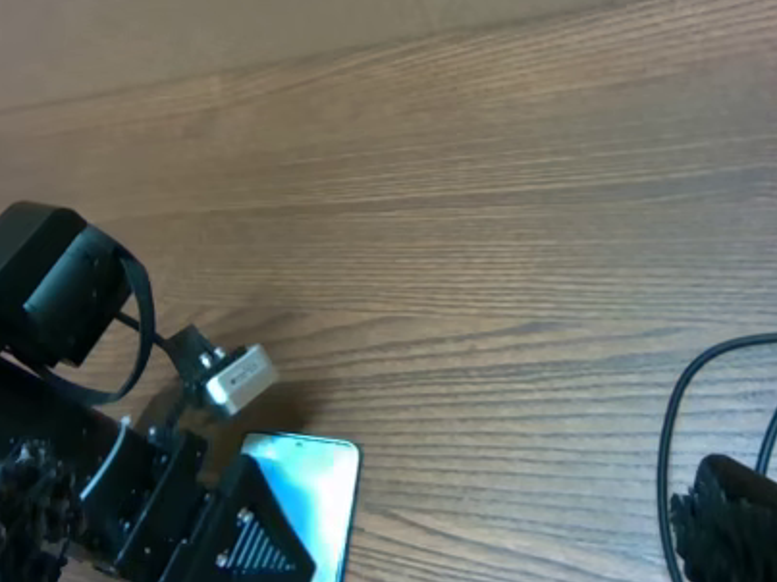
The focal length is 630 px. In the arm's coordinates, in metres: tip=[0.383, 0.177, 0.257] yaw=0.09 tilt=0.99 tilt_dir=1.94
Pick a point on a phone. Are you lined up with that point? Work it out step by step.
Phone: at (311, 463)
Spot straight below the gripper: (594, 566)
Error right in the image ≈ -0.160 m
Error up in the image ≈ 0.059 m
Image right, in the arm's axes = (cos(yaw), sin(yaw)) = (cos(0.09), sin(0.09)) = (0.996, 0.090)
Image up, in the arm's axes = (-sin(yaw), cos(yaw)) = (-0.090, 0.996)
Move = error right × image right + error up × image up = -0.160 × (0.996, 0.090) + 0.059 × (-0.090, 0.996) = (-0.165, 0.044) m
Target = tip + move = (0.383, 0.177) + (-0.165, 0.044) = (0.218, 0.221) m
Length of the move = √((-0.165)² + 0.044²) = 0.171 m
Lined up (within 0.02 m)? 0.171 ≥ 0.02, so no
